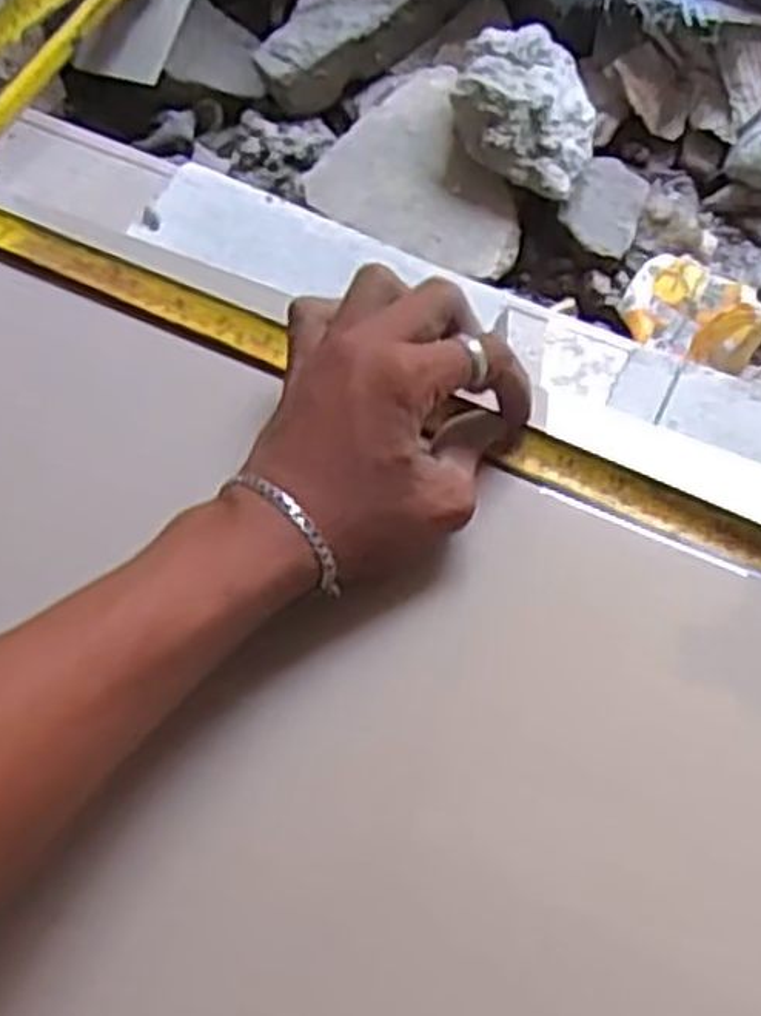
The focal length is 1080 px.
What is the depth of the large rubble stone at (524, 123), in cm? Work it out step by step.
Endpoints: (539, 24), (540, 197)
Physical span ≈ 12.0 cm
Span in pixels = sqrt((540 - 539)^2 + (197 - 24)^2) = 173 px
Distance = focal length * physical span / span in pixels = 1080 * 12.0 / 173 = 74.9 cm
